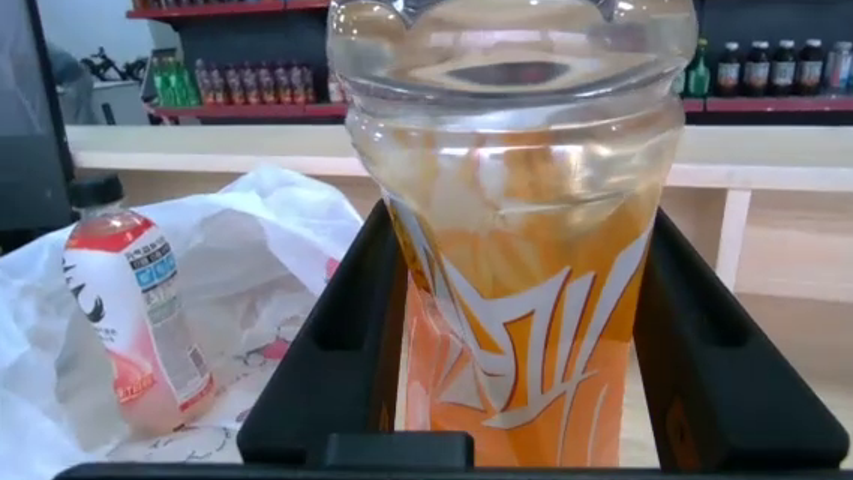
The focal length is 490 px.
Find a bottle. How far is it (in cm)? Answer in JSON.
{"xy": [117, 252], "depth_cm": 34.0}
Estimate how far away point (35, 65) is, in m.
0.530
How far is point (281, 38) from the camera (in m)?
1.978
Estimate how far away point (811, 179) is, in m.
0.378
